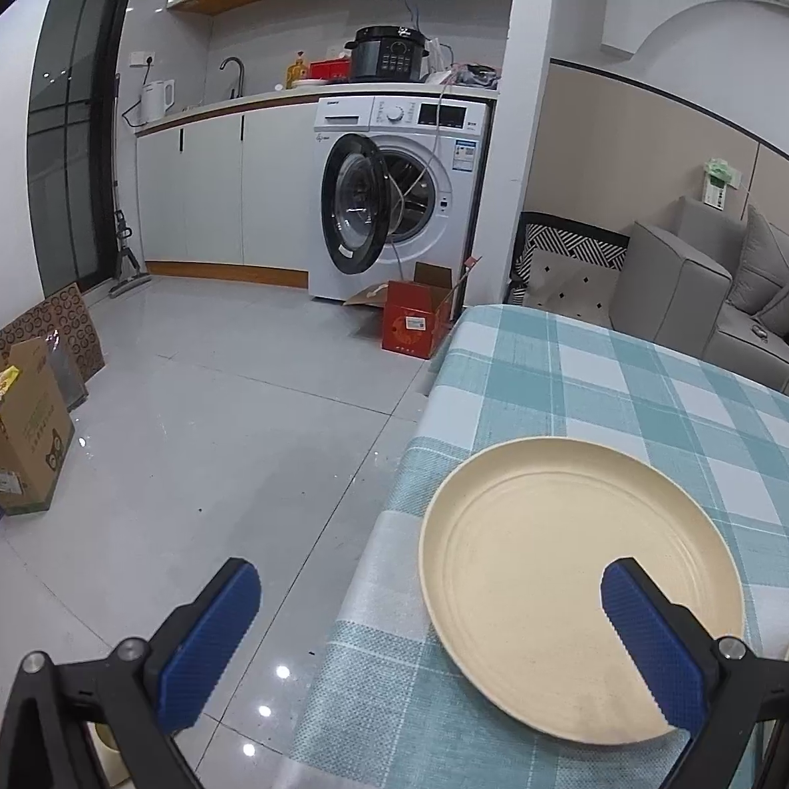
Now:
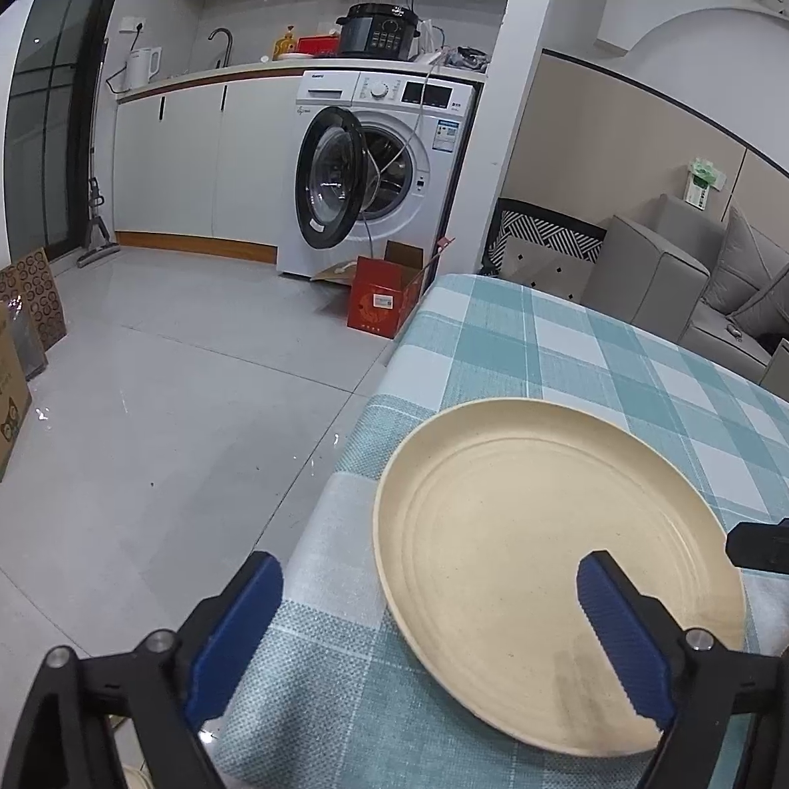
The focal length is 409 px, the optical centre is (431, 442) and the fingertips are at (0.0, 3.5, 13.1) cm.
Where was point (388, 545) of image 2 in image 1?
[432, 573]
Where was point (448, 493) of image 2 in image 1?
[482, 526]
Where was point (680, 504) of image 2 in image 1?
[690, 525]
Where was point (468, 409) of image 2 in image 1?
[498, 450]
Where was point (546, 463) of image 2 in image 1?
[570, 493]
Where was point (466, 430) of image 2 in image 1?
[497, 469]
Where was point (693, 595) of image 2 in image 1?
[699, 607]
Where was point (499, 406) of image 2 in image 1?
[526, 445]
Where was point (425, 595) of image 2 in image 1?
[463, 614]
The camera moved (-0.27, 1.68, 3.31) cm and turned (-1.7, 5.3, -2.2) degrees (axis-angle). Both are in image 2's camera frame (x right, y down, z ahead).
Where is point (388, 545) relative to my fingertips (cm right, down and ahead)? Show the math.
Same point in image 1: (432, 573)
Lens distortion: too large to triangulate
Estimated depth ~ 15.9 cm
Right of the camera = (x - centre x) * depth / focal length = (388 - 431) * 15.9 / 409 = -1.7 cm
Down from the camera = (y - centre y) * depth / focal length = (545 - 442) * 15.9 / 409 = 4.0 cm
From the fingertips = (right, down, depth) - fingertips = (-1.7, 4.0, 15.9) - (0.0, 3.5, 13.1) = (-1.7, 0.5, 2.8) cm
Would closing now pinch that exact spot? no
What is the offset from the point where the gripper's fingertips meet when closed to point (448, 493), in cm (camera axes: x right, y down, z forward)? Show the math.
Same point in image 1: (482, 526)
Lens distortion: too large to triangulate
Estimated depth ~ 19.8 cm
Right of the camera = (x - centre x) * depth / focal length = (448 - 431) * 19.8 / 409 = 0.8 cm
Down from the camera = (y - centre y) * depth / focal length = (493 - 442) * 19.8 / 409 = 2.5 cm
From the fingertips = (right, down, depth) - fingertips = (0.8, 2.5, 19.8) - (0.0, 3.5, 13.1) = (0.8, -1.0, 6.7) cm
Would closing now pinch that exact spot? no
